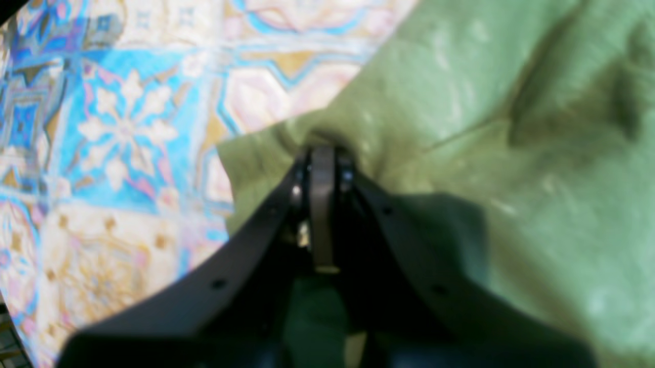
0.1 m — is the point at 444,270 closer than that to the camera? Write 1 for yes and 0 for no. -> 1
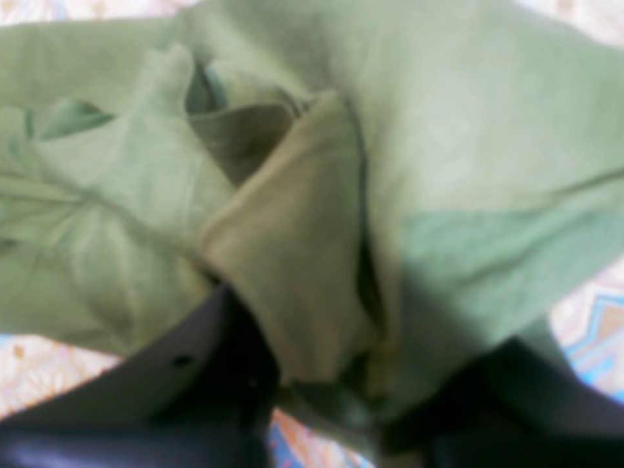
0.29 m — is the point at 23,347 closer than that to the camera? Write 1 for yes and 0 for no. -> 1
